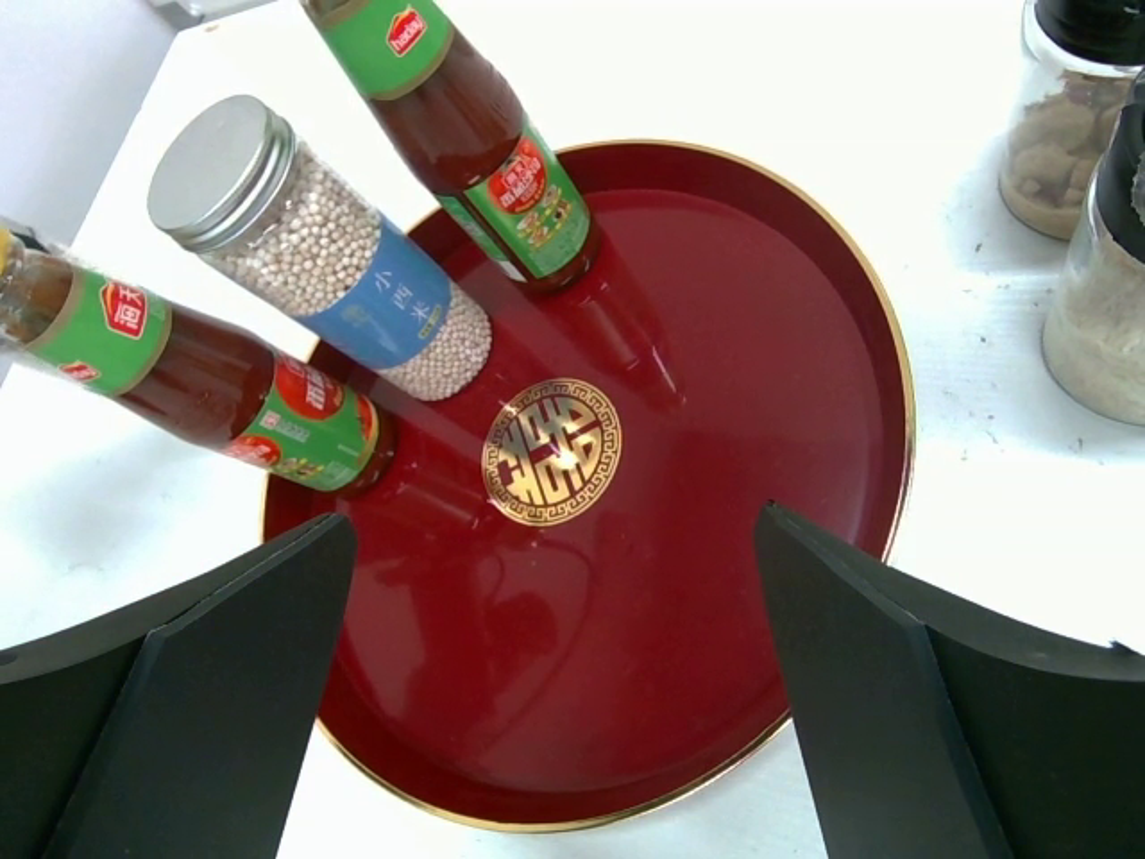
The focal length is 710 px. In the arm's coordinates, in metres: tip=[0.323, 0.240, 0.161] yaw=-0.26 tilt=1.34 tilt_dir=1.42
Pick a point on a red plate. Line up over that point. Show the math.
Red plate: pixel (559, 675)
Spot straight below the gripper: (722, 630)
Error right in the image ≈ -0.067 m
Error up in the image ≈ -0.012 m
Image right, in the arm's axes = (cos(yaw), sin(yaw)) = (cos(-0.26), sin(-0.26)) = (0.966, -0.257)
Image up, in the arm's axes = (-sin(yaw), cos(yaw)) = (0.257, 0.966)
Move = error right * image right + error up * image up = -0.067 * (0.966, -0.257) + (-0.012) * (0.257, 0.966) = (-0.068, 0.006) m
Goal = tip + move = (0.323, 0.240) + (-0.068, 0.006) = (0.255, 0.246) m
Distance to move = sqrt((-0.068)^2 + 0.006^2) = 0.068 m
Lined up before the move (within 0.02 m)? 0.068 >= 0.02, so no
